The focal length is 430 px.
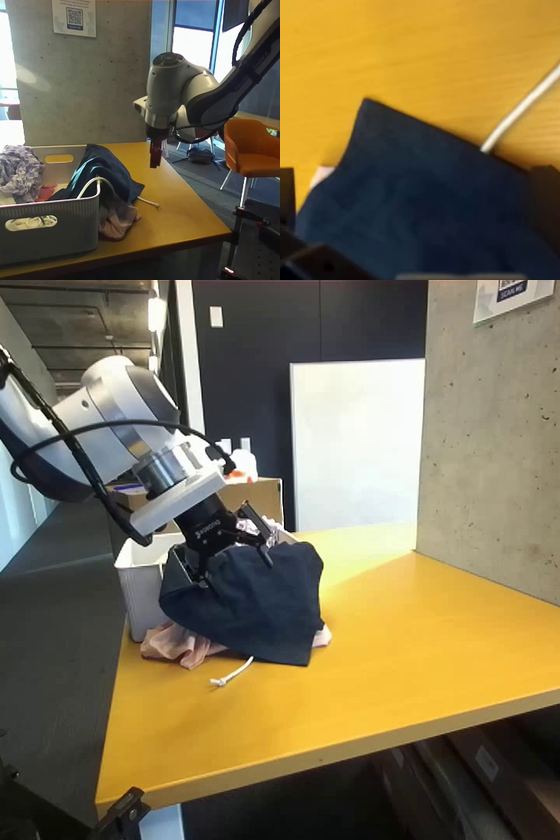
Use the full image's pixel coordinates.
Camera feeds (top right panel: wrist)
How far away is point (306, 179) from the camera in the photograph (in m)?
0.377

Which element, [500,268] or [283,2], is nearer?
[500,268]

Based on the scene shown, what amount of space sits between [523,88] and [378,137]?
0.365 feet

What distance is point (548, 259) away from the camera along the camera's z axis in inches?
10.62

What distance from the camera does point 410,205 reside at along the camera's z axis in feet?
1.012

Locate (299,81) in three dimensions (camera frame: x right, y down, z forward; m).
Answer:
(-0.100, -0.049, 0.347)

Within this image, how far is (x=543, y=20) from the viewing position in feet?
0.924

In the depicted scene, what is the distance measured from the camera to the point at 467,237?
0.282m

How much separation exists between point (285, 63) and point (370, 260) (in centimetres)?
17.4

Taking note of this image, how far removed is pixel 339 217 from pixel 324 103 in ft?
0.311

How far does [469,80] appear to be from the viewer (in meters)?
0.308

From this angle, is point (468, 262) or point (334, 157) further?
point (334, 157)

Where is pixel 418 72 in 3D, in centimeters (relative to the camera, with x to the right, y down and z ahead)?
(-0.1, -4.9, 31.7)

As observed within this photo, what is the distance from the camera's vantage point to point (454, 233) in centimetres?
28.3

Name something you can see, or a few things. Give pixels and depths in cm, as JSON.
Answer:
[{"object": "shirt", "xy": [424, 202], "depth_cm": 31.1}]

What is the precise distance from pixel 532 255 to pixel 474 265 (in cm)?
3.3

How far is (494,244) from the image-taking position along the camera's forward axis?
279mm
